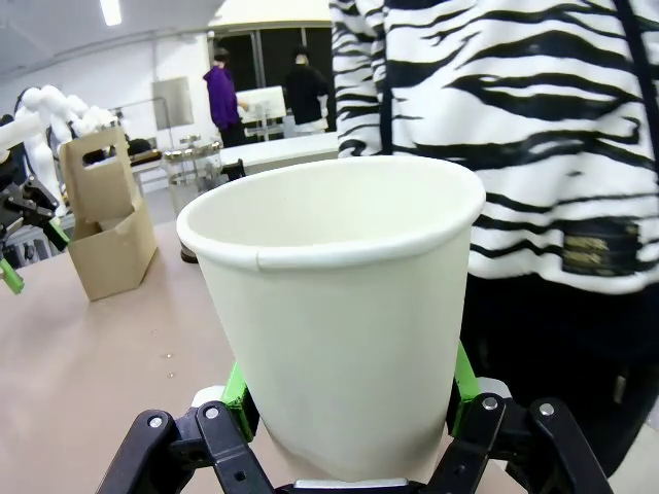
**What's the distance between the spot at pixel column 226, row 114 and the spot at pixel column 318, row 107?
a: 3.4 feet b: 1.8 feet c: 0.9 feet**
a

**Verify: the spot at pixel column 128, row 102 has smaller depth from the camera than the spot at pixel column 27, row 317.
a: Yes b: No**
b

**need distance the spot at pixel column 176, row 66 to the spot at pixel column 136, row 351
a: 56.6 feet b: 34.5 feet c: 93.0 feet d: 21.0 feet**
d

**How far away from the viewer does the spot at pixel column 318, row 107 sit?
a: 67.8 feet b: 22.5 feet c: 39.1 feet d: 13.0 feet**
d

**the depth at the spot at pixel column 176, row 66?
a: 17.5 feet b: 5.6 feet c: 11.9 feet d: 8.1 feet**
a

